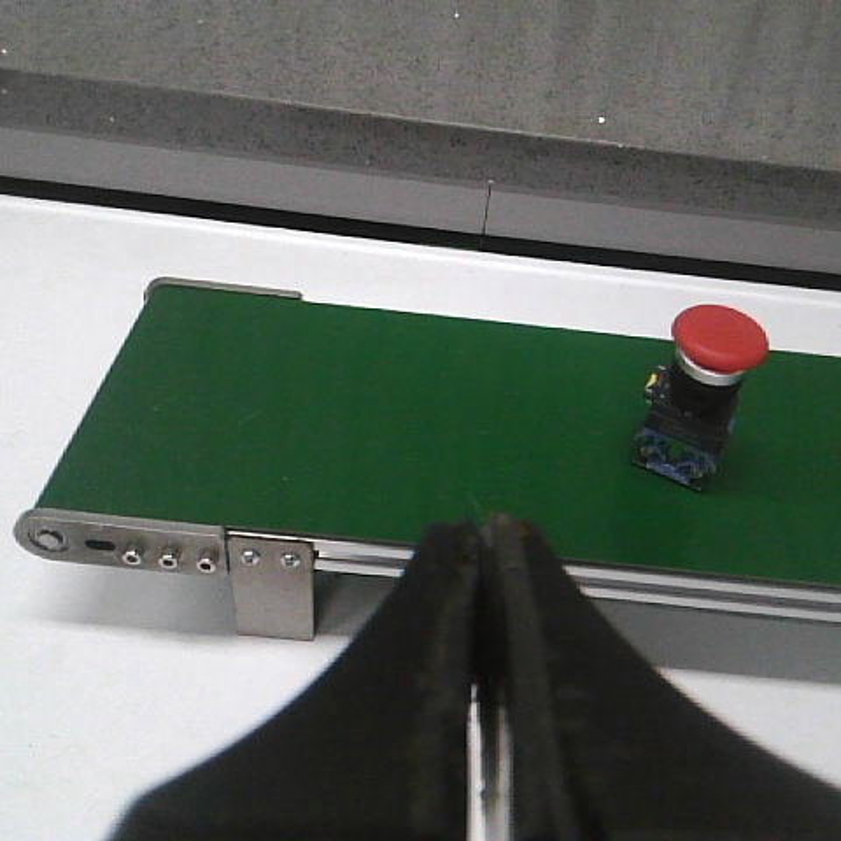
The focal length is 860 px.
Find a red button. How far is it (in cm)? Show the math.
Pixel: (719, 340)
Opposite edges: (675, 339), (766, 339)
Size in the image = 766 − 675 = 91 px
Actual size ≈ 3.6 cm
Depth = focal length × actual size / size in the image = 860 × 3.6 / 91 = 34.0 cm
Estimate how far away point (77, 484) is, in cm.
34.3
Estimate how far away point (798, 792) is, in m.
0.061
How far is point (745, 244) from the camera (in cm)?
61.1
